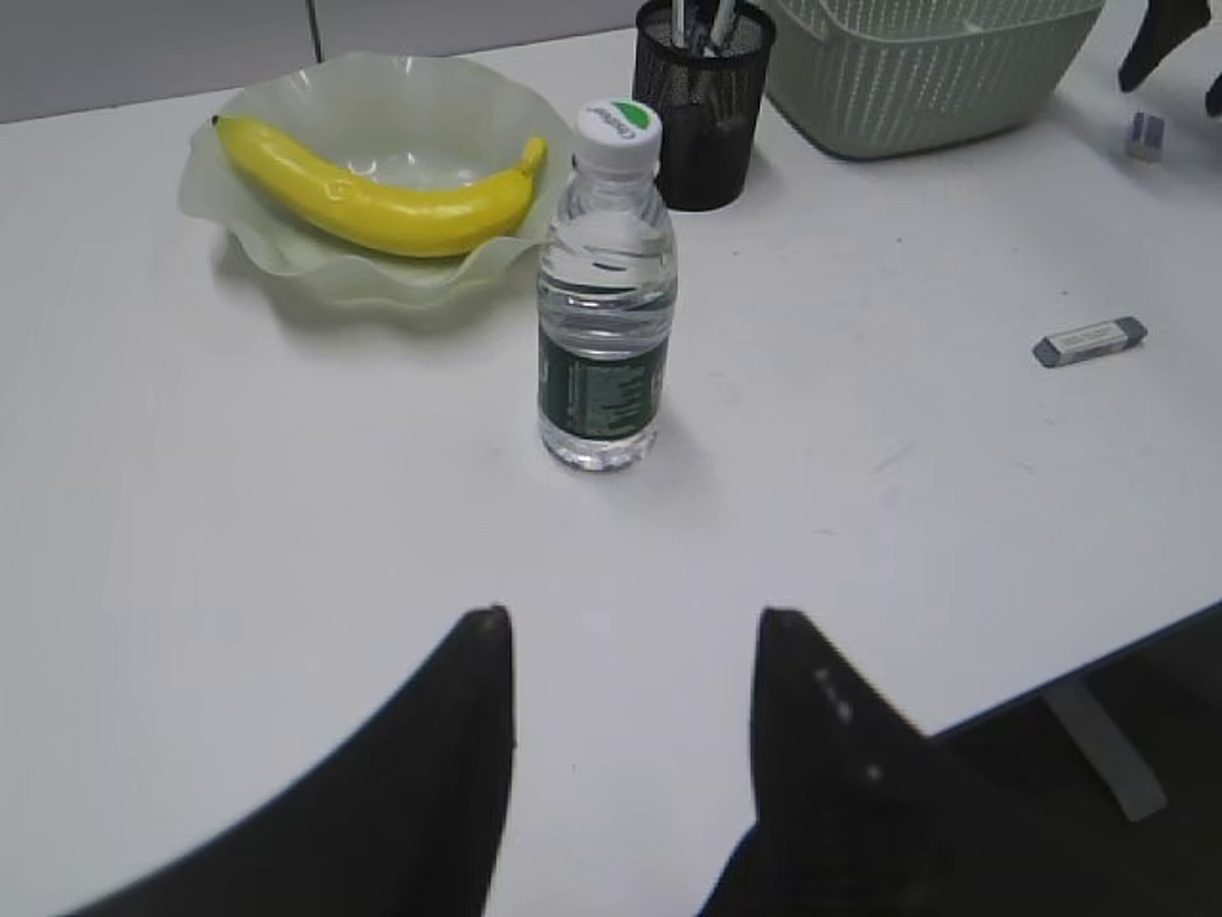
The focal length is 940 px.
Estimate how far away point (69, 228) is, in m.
0.54
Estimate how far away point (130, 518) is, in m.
0.41
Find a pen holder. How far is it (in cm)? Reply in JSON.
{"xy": [707, 94], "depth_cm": 53.7}
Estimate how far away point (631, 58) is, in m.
0.72
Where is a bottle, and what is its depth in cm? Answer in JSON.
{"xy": [608, 268], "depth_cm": 36.3}
